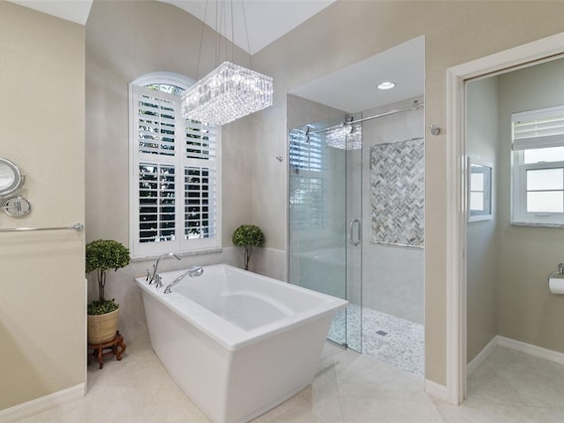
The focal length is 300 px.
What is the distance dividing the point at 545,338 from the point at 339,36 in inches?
132

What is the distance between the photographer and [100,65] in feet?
9.34

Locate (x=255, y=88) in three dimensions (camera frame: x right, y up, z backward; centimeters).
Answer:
(-21, 97, -240)

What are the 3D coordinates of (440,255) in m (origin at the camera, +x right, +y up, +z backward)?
(1.13, -0.32, -2.16)

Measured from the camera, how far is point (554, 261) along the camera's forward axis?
270 cm

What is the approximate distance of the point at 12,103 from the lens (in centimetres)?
201

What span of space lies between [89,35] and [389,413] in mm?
3899

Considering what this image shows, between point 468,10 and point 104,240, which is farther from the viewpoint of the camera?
point 104,240

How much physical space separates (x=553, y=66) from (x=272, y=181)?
2.87 meters

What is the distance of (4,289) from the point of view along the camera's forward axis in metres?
2.00

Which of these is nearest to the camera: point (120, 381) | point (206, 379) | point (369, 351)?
point (206, 379)

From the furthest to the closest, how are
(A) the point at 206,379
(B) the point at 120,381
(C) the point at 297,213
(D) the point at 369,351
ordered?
(C) the point at 297,213 > (D) the point at 369,351 > (B) the point at 120,381 > (A) the point at 206,379

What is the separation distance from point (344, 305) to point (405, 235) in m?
1.74

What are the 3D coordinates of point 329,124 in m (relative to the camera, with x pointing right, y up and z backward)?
(0.50, 0.92, -3.22)

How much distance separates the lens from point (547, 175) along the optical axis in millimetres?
2818

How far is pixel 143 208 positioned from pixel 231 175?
111 cm

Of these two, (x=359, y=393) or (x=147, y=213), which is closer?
(x=359, y=393)

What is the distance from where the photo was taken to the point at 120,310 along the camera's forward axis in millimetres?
2973

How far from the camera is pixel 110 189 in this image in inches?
114

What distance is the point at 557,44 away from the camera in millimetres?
1658

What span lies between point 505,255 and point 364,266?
155 centimetres

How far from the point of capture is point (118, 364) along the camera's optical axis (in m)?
2.66

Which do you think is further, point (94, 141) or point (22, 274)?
point (94, 141)
